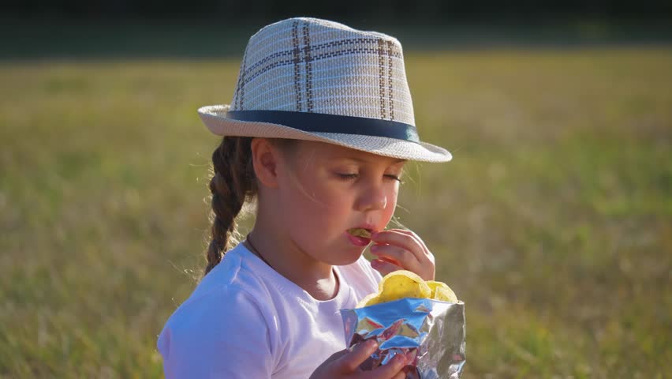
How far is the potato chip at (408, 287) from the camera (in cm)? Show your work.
Opposite edges: (378, 292), (431, 288)
Actual size ≈ 4.9 cm
Apparent size = √((431 - 378)² + (292 - 288)²) = 53 px
Focal length ≈ 2790 px
Distance = focal length × actual size / apparent size = 2790 × 4.9 / 53 = 257.9 cm
